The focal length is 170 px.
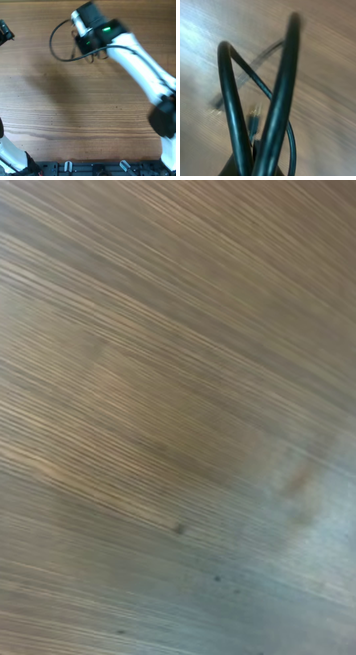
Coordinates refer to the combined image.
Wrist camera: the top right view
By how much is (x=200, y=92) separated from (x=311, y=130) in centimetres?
18.0

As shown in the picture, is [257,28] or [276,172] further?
[257,28]

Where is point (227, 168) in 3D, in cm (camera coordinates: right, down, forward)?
(-1.5, 2.9, 6.2)

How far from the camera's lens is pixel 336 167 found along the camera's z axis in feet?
0.866

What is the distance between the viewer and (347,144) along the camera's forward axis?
0.879 feet

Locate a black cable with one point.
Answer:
(280, 90)

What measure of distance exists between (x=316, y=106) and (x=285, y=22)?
0.142 meters

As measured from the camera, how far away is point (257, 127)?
0.263 m

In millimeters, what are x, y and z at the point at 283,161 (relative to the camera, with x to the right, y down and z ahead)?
(22, 110, 261)

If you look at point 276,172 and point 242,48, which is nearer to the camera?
point 276,172

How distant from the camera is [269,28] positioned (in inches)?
11.01

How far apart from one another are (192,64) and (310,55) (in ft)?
0.616

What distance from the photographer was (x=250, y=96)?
26.8 cm

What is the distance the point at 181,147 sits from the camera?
0.839ft

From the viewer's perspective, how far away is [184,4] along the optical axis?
0.277 metres

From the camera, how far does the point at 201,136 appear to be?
0.259 m

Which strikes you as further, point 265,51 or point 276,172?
point 265,51

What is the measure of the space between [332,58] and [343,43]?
30 millimetres
